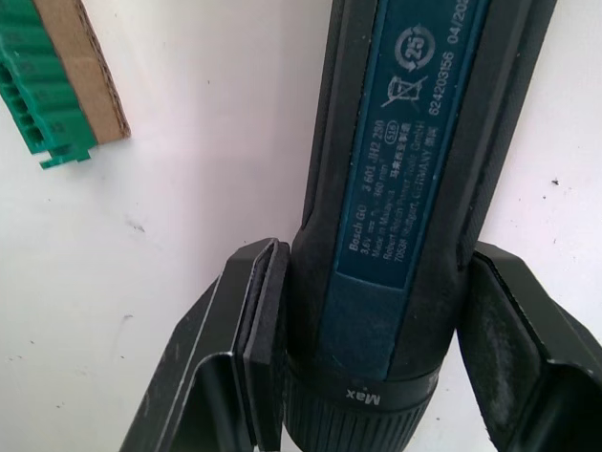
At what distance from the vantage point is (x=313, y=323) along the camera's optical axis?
0.257 ft

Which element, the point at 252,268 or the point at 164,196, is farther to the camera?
the point at 164,196

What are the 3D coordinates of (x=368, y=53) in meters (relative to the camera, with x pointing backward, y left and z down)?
(-0.061, -0.011, -0.028)

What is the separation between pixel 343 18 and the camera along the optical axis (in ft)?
0.206

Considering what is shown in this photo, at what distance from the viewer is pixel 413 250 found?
68 millimetres

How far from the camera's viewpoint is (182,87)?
3.86 inches

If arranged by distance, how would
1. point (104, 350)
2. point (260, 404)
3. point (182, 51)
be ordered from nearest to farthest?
1. point (260, 404)
2. point (182, 51)
3. point (104, 350)

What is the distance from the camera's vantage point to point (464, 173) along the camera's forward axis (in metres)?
0.063

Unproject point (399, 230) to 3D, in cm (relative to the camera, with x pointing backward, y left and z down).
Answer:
(-6.7, -1.8, 0.1)

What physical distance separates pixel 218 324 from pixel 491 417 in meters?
0.054

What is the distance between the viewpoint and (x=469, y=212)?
6.7 cm

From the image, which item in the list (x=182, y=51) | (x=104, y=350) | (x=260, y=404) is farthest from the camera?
(x=104, y=350)

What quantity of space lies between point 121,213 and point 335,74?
83 mm

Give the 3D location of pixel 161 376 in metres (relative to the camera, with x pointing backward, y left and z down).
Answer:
(-0.057, 0.021, 0.023)

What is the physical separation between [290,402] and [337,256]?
0.043m

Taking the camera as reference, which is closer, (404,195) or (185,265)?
(404,195)

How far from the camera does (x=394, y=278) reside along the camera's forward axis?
70mm

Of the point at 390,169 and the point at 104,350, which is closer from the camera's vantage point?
the point at 390,169

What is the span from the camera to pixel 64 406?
153mm

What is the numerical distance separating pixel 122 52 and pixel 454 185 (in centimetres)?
9.1

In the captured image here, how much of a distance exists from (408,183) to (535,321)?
0.100 feet

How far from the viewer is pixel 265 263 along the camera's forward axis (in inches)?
3.13
